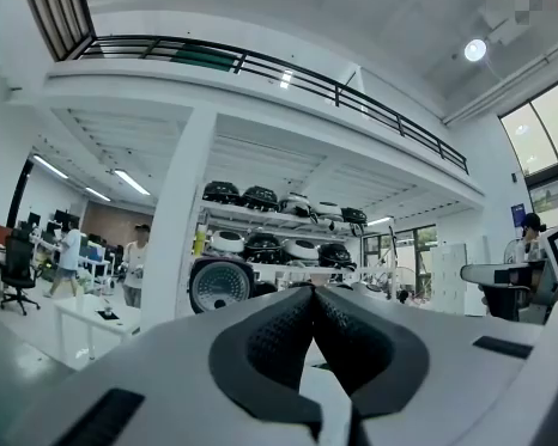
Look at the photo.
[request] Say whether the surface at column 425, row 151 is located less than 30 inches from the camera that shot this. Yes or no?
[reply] No
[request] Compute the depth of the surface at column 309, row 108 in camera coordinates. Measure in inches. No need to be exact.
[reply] 62 inches
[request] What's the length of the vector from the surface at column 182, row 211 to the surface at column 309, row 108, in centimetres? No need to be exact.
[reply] 148 centimetres
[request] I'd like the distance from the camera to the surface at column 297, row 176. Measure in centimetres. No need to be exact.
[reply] 306 centimetres
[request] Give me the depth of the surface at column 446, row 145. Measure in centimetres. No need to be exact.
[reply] 275 centimetres
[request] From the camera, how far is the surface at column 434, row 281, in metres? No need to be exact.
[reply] 3.48 metres
